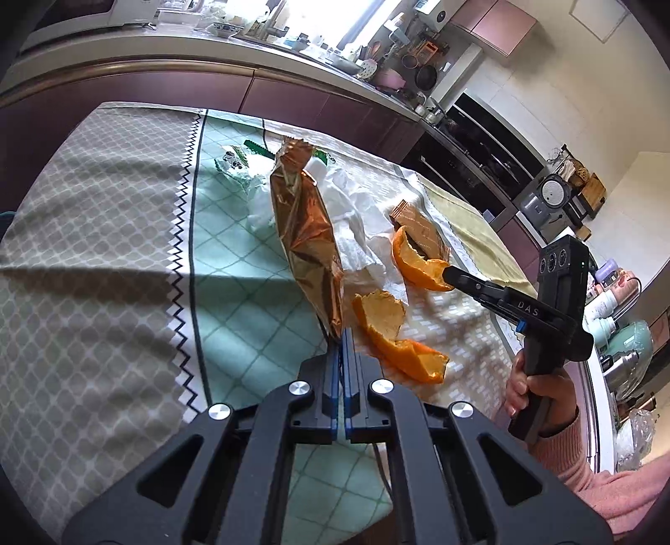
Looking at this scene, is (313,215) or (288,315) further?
(288,315)

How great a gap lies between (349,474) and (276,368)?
7.7 centimetres

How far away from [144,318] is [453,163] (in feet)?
6.16

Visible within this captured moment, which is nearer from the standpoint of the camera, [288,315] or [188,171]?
[288,315]

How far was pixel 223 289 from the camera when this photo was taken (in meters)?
0.14

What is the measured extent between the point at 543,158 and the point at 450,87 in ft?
3.21

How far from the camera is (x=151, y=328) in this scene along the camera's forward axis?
0.11 metres

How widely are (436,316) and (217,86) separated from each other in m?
0.64

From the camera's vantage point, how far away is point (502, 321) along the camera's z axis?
1.126 feet

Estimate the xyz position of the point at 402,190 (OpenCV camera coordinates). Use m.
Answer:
(0.116, -0.144, 0.439)

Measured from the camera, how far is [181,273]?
0.426 ft

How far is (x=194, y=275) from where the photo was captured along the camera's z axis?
135 mm

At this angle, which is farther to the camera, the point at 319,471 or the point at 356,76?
the point at 356,76

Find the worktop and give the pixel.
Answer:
[104, 251]

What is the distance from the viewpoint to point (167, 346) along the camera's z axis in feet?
0.36

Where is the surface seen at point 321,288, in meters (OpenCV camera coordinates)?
(-0.007, 0.007, 0.110)

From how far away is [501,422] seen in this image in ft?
0.67

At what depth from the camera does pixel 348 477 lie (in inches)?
4.38

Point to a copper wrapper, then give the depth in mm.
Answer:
[307,226], 107 mm
